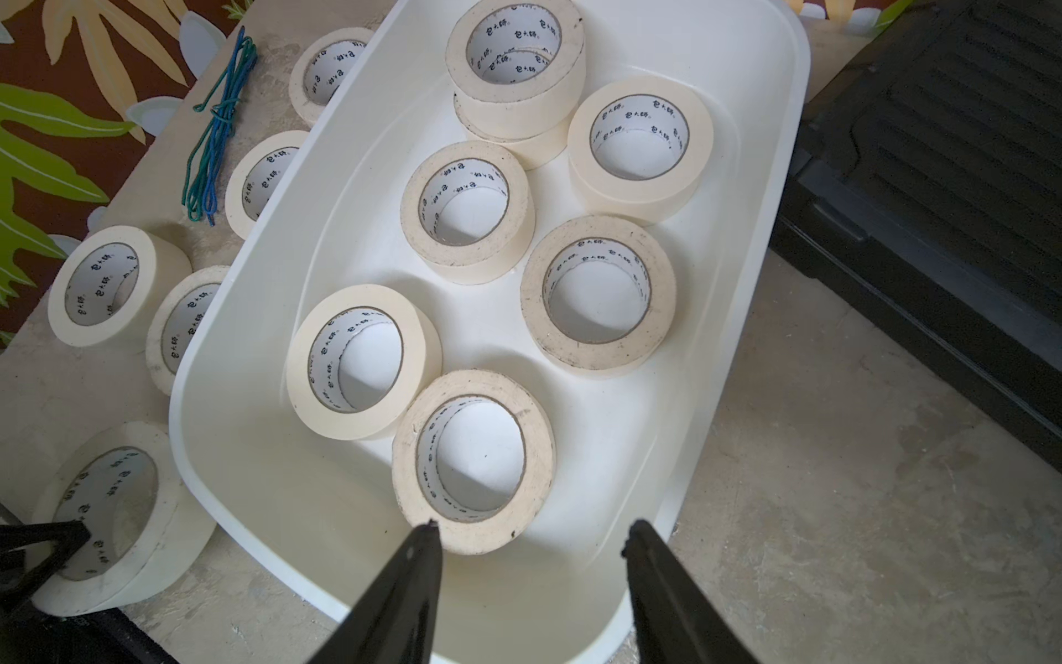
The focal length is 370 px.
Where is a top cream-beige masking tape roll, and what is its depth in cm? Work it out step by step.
Pixel: (639, 132)
Opposite edges: (621, 215), (656, 77)
Size in pixels = √((656 − 621)² + (215 − 77)²) = 142 px
Real size ≈ 12.2 cm
Distance from the camera = focal length × real size ÷ size in pixels = 370 × 12.2 ÷ 142 = 31.8 cm
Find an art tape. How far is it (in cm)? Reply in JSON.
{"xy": [116, 487], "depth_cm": 31.8}
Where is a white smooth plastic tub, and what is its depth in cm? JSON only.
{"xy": [296, 492], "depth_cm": 26.8}
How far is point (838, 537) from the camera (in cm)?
25.3
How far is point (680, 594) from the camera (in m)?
0.070
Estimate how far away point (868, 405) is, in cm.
27.0
